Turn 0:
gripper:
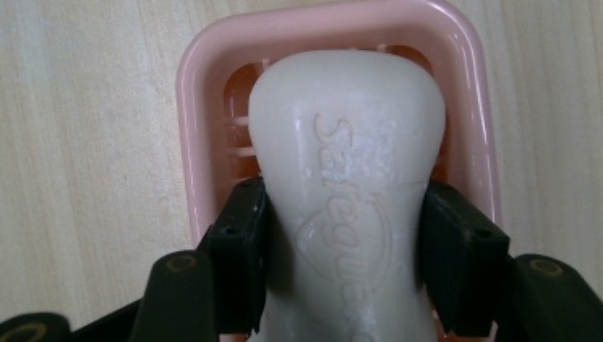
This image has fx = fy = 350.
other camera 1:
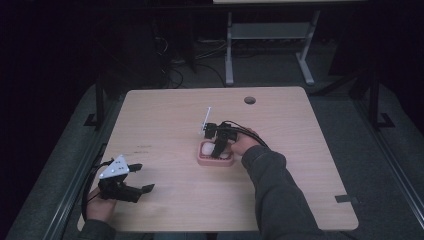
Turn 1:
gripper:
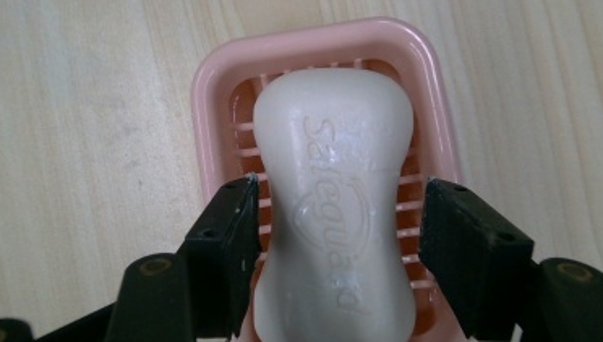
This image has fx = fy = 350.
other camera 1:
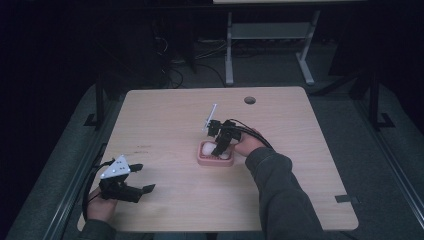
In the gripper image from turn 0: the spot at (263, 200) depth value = 3.3 inches
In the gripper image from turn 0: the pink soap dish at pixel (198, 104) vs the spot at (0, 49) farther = the spot at (0, 49)
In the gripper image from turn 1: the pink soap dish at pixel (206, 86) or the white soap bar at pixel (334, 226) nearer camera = the white soap bar
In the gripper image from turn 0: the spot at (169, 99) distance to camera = 5.1 inches
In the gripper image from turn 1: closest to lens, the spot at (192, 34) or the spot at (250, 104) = the spot at (250, 104)
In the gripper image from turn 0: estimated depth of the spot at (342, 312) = 2.8 inches
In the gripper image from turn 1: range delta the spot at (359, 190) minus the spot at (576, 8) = -2.6 inches
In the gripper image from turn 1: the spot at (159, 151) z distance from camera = 5.9 inches
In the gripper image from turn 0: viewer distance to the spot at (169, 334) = 2.0 inches
